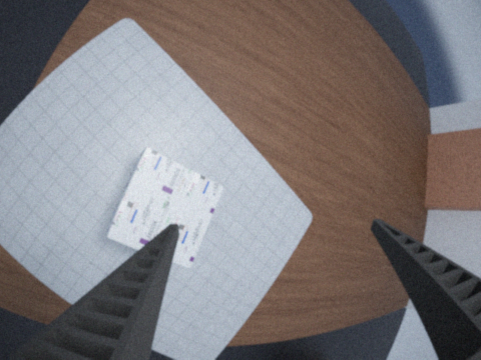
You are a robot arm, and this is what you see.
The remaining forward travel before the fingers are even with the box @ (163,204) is 0.171 metres.
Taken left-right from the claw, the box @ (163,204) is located 0.111 metres left.
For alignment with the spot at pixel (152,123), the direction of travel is left.
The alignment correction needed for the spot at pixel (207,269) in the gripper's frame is 0.068 metres left and 0.247 metres down.
